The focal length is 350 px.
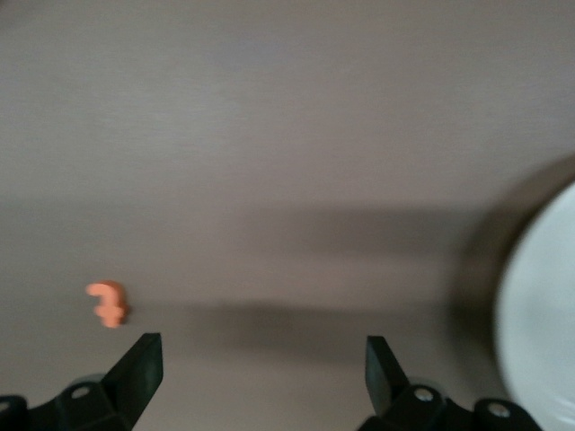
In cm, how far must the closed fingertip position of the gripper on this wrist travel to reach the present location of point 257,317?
6.5

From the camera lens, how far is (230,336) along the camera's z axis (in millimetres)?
231

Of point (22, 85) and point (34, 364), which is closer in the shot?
point (22, 85)

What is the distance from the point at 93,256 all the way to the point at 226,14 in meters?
0.173

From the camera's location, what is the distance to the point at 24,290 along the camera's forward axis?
0.234 m

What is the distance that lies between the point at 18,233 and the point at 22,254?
0.015 m

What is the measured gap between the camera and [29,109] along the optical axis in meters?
0.216

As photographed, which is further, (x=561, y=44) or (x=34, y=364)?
(x=34, y=364)

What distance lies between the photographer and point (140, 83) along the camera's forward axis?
0.689 feet

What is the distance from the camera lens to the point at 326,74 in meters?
0.204

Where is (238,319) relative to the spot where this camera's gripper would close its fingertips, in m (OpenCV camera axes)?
(-0.023, 0.008, 0.065)

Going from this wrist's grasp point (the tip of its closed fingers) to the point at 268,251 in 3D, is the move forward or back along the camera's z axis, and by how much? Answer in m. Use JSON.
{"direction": "forward", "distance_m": 0.058}

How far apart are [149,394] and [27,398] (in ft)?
0.591

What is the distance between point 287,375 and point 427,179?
157 mm

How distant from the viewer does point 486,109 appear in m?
0.203

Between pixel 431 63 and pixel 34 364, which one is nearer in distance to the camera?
pixel 431 63

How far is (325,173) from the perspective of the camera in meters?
0.213

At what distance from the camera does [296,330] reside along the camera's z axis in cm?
22.8

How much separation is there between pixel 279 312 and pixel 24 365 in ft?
0.606

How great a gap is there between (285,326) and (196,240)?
8.1 centimetres

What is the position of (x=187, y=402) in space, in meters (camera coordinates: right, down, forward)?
(-0.071, 0.129, 0.240)

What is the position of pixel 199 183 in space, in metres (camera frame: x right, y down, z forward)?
(-0.057, -0.021, 0.217)

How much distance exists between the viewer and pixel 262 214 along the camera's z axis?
0.715 ft

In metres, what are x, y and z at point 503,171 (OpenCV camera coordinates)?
(0.128, -0.027, 0.207)

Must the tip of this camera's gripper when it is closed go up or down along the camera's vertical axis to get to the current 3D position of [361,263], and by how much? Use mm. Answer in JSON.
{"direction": "up", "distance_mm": 30}
